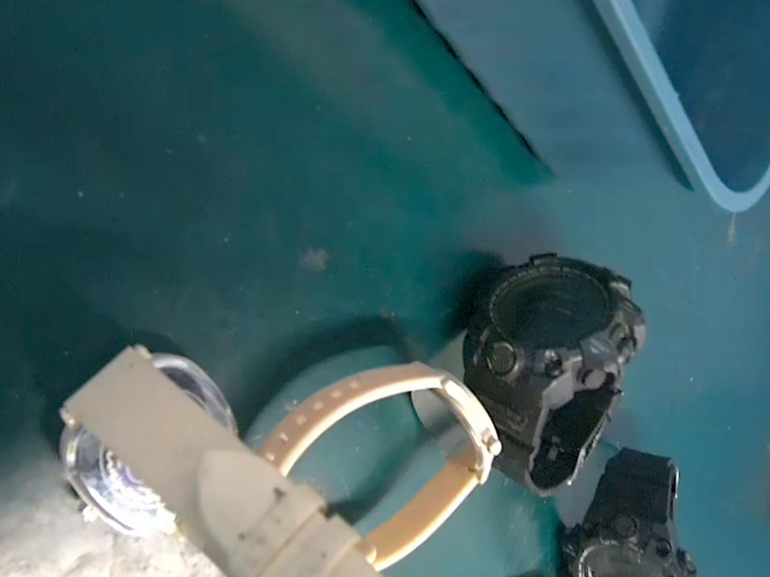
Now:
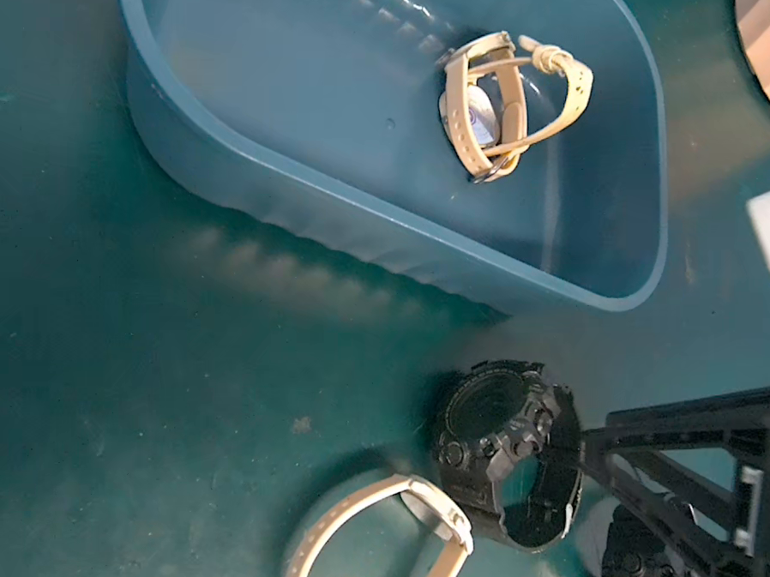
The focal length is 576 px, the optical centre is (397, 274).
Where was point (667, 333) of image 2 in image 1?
[693, 286]
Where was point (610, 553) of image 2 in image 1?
[598, 508]
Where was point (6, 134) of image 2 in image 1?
out of view
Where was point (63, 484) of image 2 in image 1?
out of view
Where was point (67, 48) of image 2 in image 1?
out of view
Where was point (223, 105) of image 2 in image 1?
out of view
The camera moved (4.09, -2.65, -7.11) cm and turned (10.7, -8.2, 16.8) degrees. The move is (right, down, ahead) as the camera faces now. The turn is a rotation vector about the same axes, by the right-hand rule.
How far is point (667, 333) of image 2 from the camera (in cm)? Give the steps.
In image 1: (693, 286)
Lens distortion: small
Without the rotation = (693, 286) rotated by (-10.7, 8.2, -16.8) degrees = (814, 291)
Shift in x = 814 - 667 = 147 px
Pixels from centre = 814 - 397 = 417 px
Depth = (focal length × move right - pixels from centre × move ahead) / shift = (576 × 4.09 - 417 × (-7.11)) / 147 = (2355.84 - (-2964.87)) / 147 = 5320.71 / 147 = 36.2 cm
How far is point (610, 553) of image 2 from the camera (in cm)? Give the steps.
In image 1: (598, 508)
Lens distortion: small, but non-square pixels can throw off triangulation
Depth ≈ 27.7 cm
